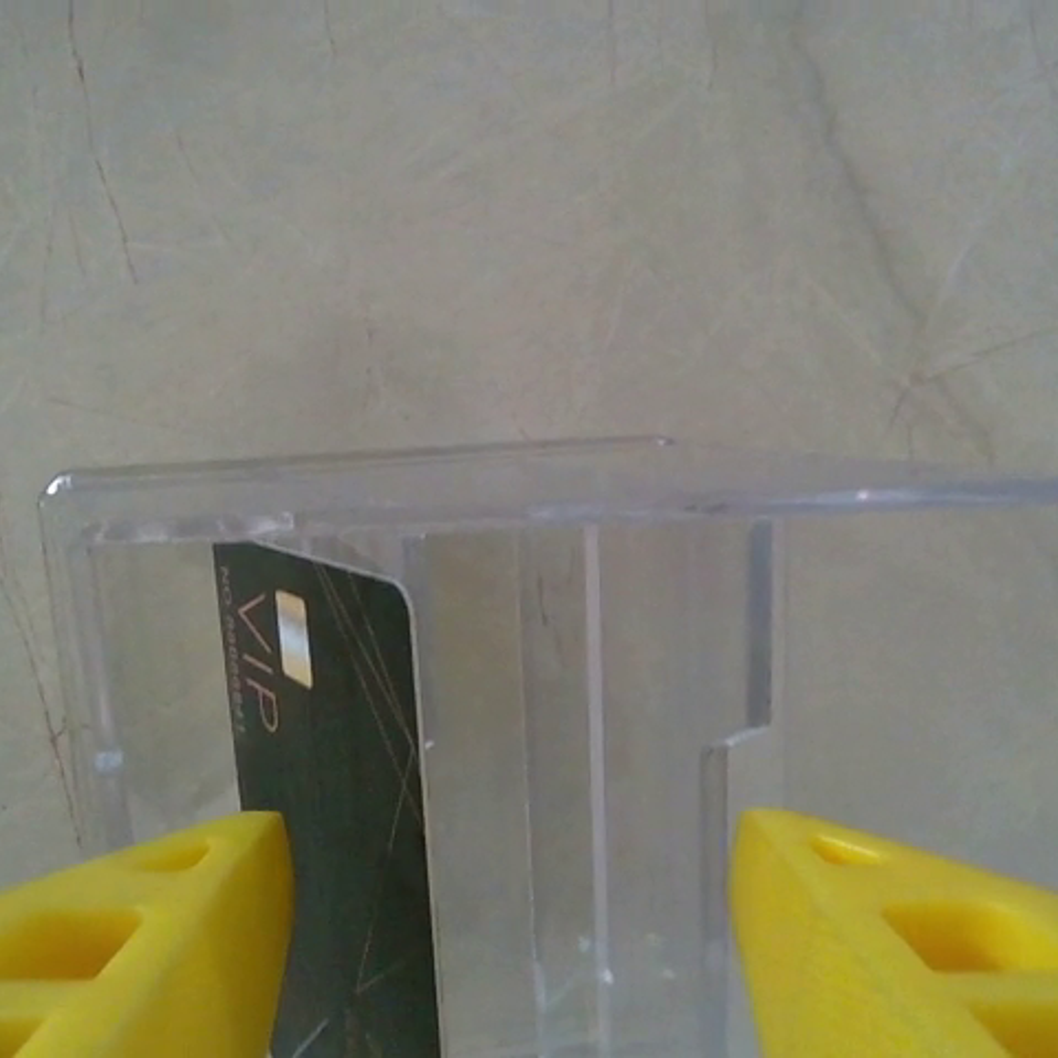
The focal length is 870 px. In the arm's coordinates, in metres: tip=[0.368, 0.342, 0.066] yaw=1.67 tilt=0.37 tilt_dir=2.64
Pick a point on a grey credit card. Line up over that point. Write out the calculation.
Grey credit card: at (318, 638)
Where the gripper would land: (443, 705)
Offset right in the image ≈ -0.019 m
Offset up in the image ≈ 0.022 m
Image right, in the arm's axes = (cos(yaw), sin(yaw)) = (cos(1.67), sin(1.67)) = (-0.099, 0.995)
Image up, in the arm's axes = (-sin(yaw), cos(yaw)) = (-0.995, -0.099)
Move = offset right × image right + offset up × image up = -0.019 × (-0.099, 0.995) + 0.022 × (-0.995, -0.099) = (-0.020, -0.021) m
Target = tip + move = (0.368, 0.342) + (-0.020, -0.021) = (0.348, 0.321) m
Length of the move = √((-0.020)² + (-0.021)²) = 0.029 m
Lined up before moving (within 0.02 m)? 0.029 ≥ 0.02, so no
